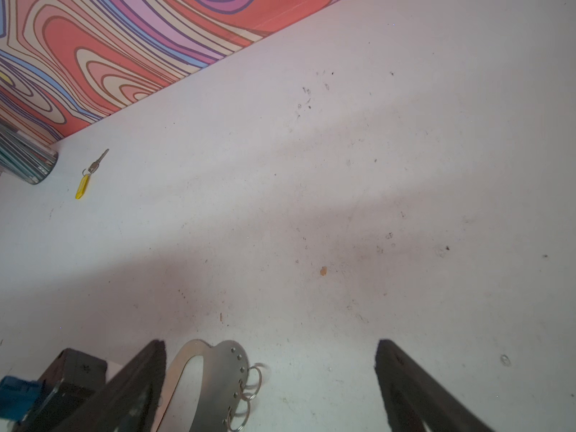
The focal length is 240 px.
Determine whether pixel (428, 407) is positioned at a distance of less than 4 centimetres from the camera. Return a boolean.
False
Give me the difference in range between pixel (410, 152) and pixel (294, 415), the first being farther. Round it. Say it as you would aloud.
Six centimetres.
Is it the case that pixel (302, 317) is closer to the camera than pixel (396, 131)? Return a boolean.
True
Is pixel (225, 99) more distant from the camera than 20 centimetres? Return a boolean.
True
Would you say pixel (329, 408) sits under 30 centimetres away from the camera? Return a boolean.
True
